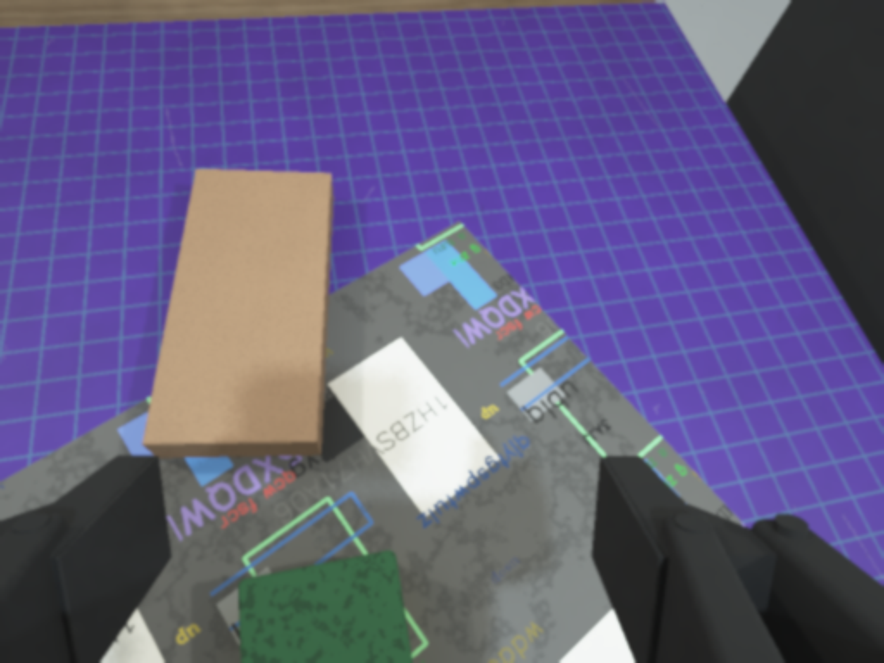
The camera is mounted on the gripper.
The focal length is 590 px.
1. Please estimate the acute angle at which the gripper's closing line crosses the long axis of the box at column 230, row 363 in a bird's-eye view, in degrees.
roughly 87 deg
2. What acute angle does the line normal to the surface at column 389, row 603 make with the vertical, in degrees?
roughly 0 deg
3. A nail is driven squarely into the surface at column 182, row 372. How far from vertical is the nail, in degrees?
roughly 0 deg
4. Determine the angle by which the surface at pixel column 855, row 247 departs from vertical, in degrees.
roughly 0 deg
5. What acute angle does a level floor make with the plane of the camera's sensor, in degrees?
roughly 29 deg
